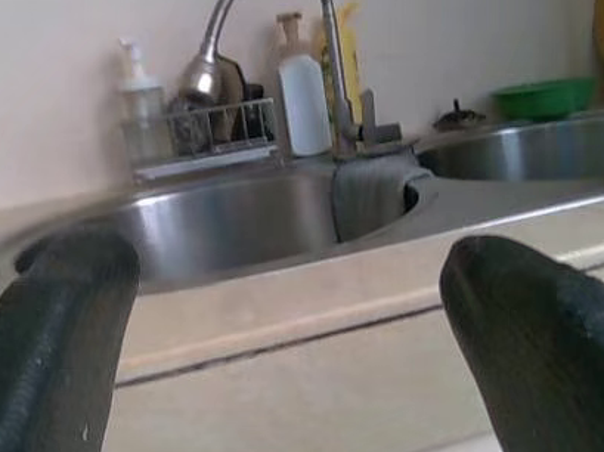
Length of the white bottle @ (300, 73)?
137 mm
The white bottle @ (300, 73) less wide than 30 mm? Write 1 for yes and 0 for no.
0
Depth of the white bottle @ (300, 73) from the viewer?
816 mm
